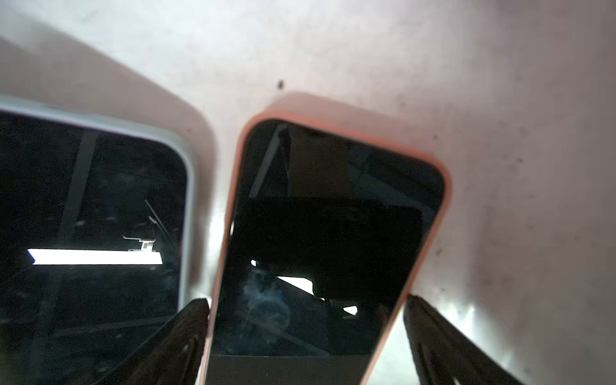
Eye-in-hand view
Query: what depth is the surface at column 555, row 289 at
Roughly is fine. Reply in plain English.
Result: The surface at column 555, row 289 lies at roughly 9 cm from the camera.
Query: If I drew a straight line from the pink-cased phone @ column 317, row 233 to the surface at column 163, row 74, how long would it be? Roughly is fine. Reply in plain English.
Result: The straight-line distance between the pink-cased phone @ column 317, row 233 and the surface at column 163, row 74 is 8 cm.
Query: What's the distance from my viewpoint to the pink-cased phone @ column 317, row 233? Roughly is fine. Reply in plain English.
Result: The pink-cased phone @ column 317, row 233 appears at a camera distance of 9 cm.
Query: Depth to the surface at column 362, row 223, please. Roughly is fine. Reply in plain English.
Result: The surface at column 362, row 223 appears at a camera distance of 9 cm.
